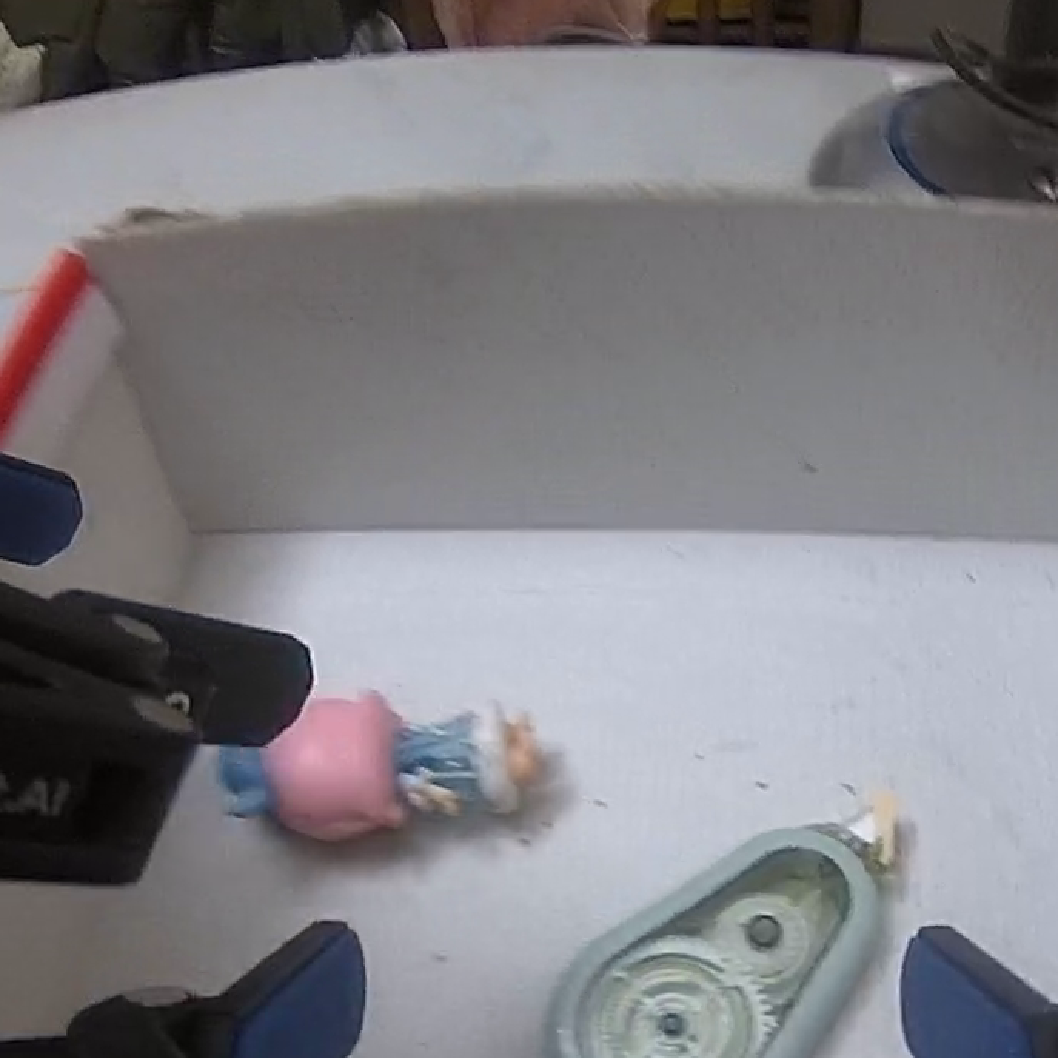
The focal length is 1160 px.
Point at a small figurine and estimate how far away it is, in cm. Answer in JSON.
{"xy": [350, 769], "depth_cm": 25.3}
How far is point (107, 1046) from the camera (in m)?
0.08
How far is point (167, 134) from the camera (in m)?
0.49
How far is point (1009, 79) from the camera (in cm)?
40.7
